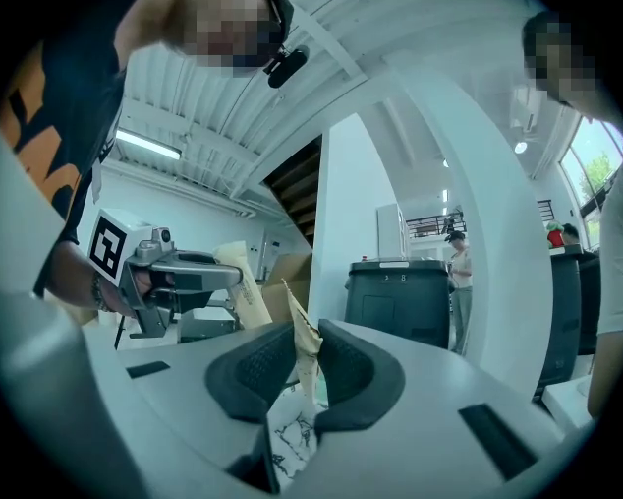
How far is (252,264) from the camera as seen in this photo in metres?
3.302

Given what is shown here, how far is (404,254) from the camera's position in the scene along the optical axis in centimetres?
161.3

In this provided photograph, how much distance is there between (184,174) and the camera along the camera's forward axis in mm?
2162

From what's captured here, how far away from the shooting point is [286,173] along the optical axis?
6.812 feet

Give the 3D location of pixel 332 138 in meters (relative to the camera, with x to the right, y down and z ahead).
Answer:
(0.206, -1.074, 1.227)

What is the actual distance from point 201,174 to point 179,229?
1177 millimetres

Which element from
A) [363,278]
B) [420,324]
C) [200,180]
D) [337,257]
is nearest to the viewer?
[420,324]

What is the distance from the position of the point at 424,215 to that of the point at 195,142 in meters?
5.804

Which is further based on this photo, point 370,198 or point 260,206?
point 260,206

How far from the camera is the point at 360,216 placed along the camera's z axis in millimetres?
1404

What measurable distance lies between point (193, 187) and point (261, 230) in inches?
71.82

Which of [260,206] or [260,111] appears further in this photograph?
[260,206]

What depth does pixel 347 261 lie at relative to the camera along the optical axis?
1159mm

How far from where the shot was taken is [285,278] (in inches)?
36.78

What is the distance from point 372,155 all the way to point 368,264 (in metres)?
2.150

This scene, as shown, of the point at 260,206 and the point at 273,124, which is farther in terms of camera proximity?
the point at 260,206

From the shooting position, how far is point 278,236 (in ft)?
12.563

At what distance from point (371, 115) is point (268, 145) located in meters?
2.236

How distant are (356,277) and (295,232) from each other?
3406 mm

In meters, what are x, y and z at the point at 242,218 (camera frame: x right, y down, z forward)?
(-1.641, -0.742, 3.282)

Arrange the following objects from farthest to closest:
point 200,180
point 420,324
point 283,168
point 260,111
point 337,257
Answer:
point 200,180
point 283,168
point 260,111
point 337,257
point 420,324

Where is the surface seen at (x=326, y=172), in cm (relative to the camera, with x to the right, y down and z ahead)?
(12.4, -62.1, 111.6)

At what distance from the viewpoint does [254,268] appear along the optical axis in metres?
3.330
